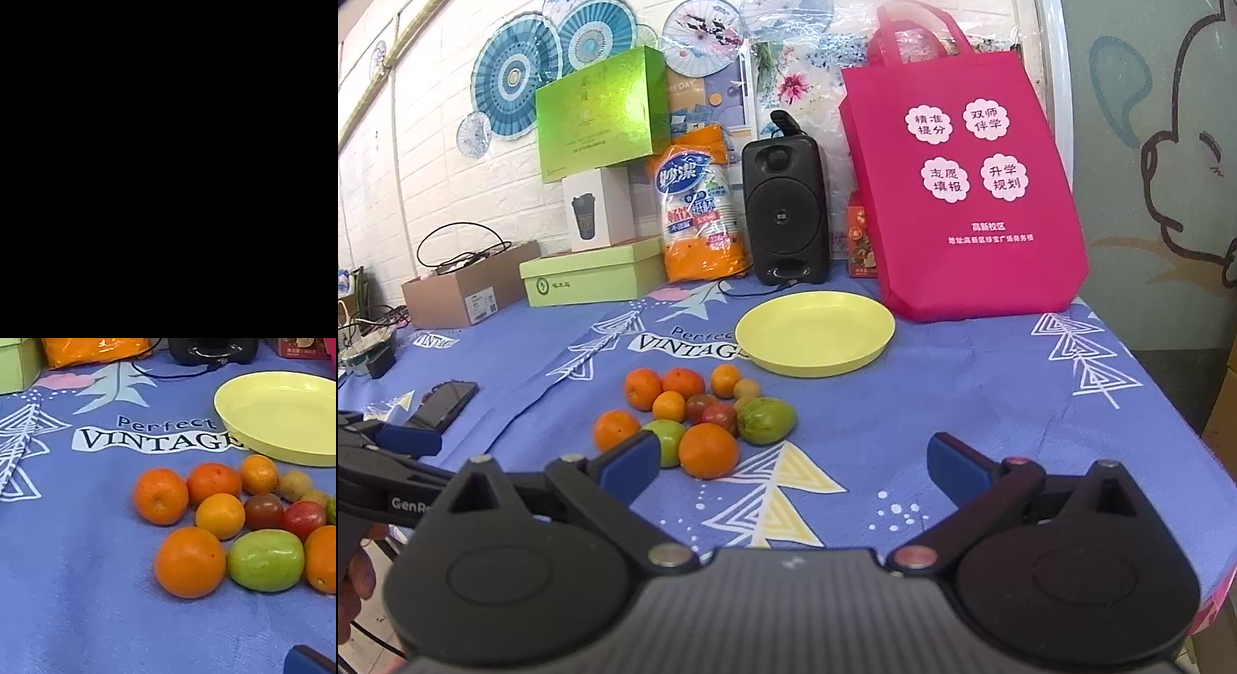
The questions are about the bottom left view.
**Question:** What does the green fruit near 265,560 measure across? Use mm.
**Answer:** About 47 mm.

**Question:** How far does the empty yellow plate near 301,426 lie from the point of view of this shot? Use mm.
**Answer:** About 439 mm.

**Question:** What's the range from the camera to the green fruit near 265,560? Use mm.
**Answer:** About 261 mm.

